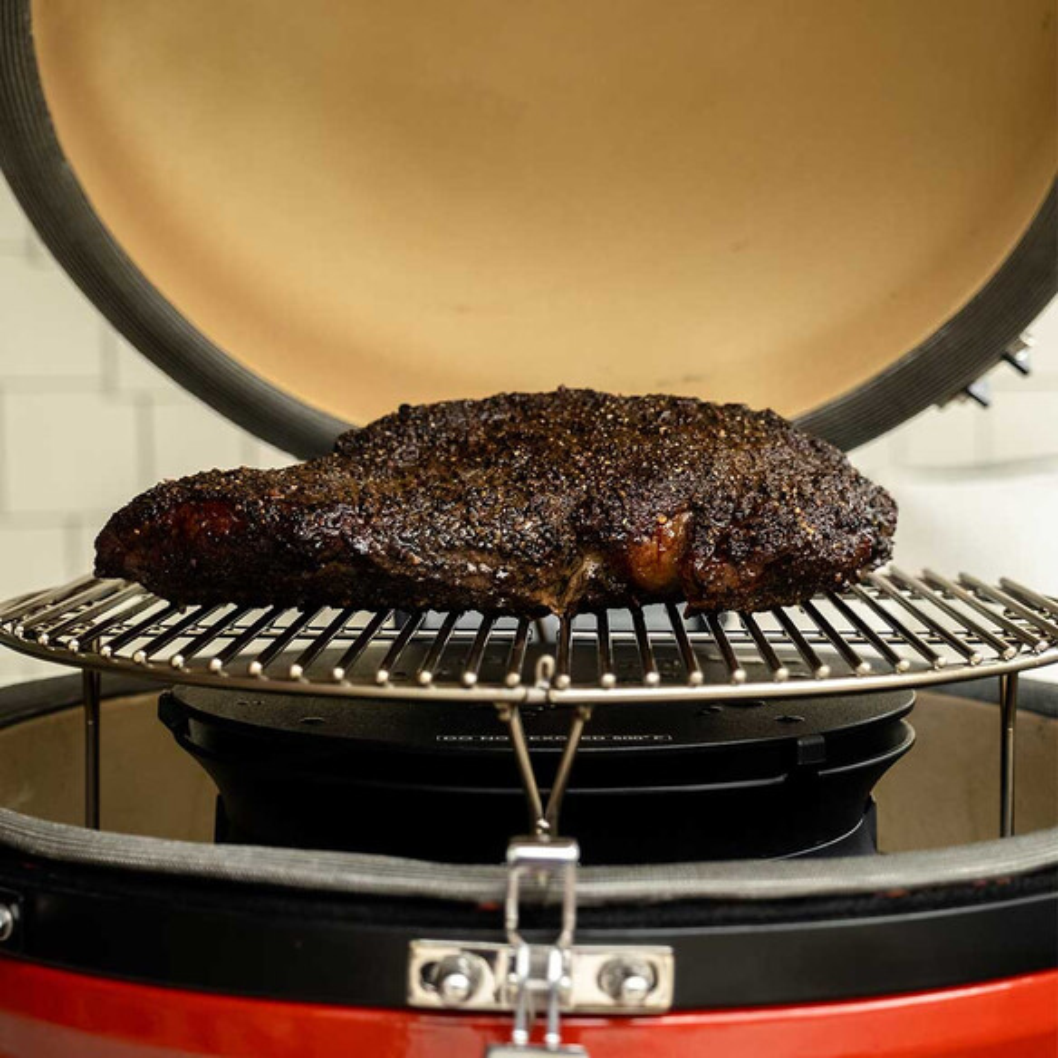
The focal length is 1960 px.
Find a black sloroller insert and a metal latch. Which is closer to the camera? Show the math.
Black sloroller insert: at (605, 796), depth: about 82.8 cm
Metal latch: at (540, 962), depth: about 69.5 cm
Depths: 69.5 < 82.8
Answer: metal latch
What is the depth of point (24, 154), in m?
1.025
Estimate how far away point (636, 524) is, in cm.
85.9
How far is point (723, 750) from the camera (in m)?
0.824
